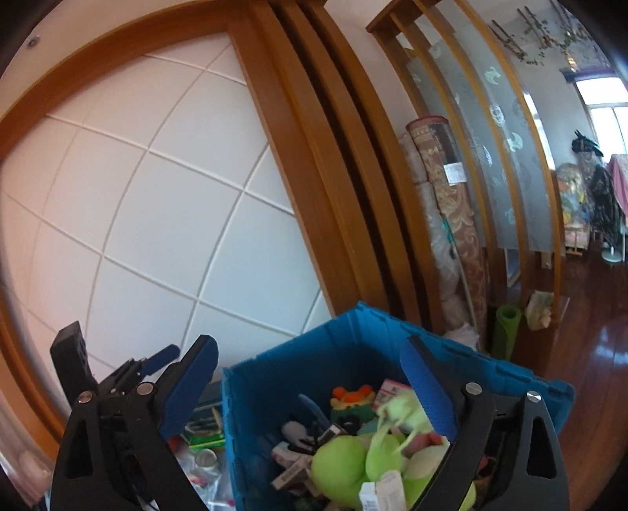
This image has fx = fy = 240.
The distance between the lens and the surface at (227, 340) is 836 millimeters.
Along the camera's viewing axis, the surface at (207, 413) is 596 millimeters out.
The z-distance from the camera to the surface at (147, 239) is 709 millimeters.
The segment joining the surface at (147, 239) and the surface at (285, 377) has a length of 649 millimeters.
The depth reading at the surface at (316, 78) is 722 millimeters.
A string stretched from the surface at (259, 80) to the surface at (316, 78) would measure 223 millimeters.
